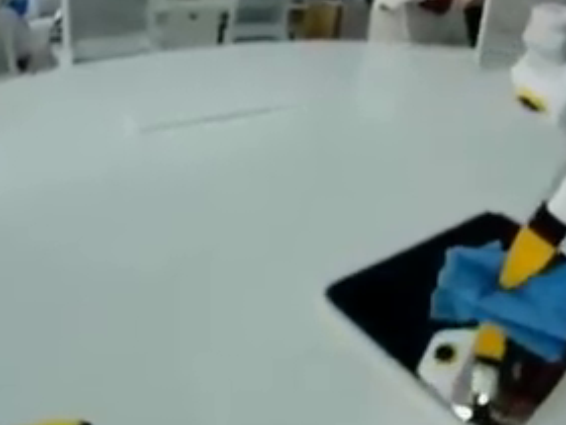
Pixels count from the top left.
(1) What is the direct line distance between the point at 417,86 and the round white table near 120,249? Answer in a sentence.
Solution: My estimate is 0.770 m.
(2) Depth check: is the round white table near 120,249 in front of the blue cleaning cloth near 488,290 from the camera's point of view? Answer yes or no.
Solution: no
(3) Can you tell how far the point at 184,371 is from the camera? Tell me briefly.
Solution: About 0.234 m.
(4) what depth is the point at 350,347 at
Answer in a sentence.
Solution: It's 0.254 m away.
(5) How distant is the blue cleaning cloth near 488,290 from the point at 534,207? Tell me briefly.
Solution: Looks like 0.216 m.
(6) What distance separates the point at 534,207 from the camera? Tell me briefly.
Solution: 0.430 m from the camera.
